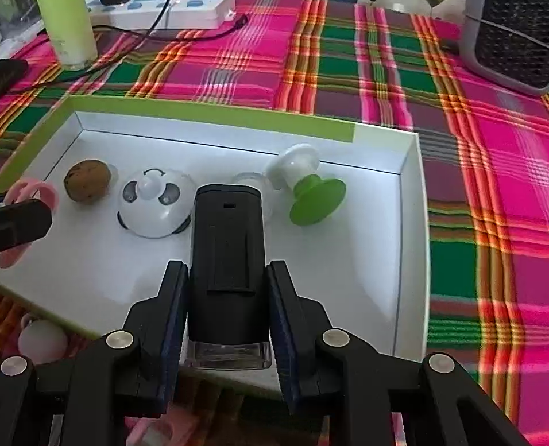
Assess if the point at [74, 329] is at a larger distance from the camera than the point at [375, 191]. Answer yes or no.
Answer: No.
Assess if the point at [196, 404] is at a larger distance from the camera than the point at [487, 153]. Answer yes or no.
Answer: No.
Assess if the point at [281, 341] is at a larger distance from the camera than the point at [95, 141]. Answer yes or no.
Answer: No.
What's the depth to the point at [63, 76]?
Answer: 29.7 cm.
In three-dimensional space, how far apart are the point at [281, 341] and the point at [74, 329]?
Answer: 9.9 cm.
